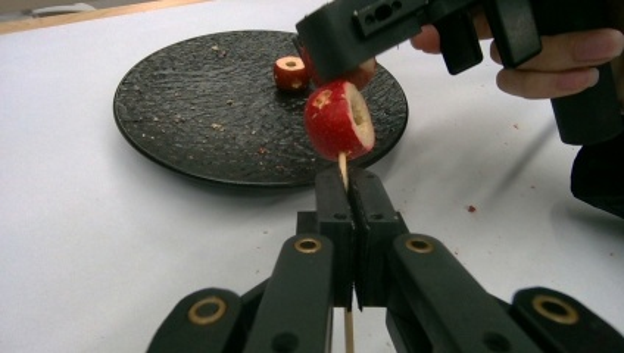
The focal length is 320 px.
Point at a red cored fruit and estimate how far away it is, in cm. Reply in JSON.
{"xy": [339, 122], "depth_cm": 10.3}
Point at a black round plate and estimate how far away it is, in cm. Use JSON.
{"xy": [192, 111], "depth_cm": 22.6}
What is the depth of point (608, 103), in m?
0.15
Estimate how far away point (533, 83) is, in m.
0.15
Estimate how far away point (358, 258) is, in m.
0.08
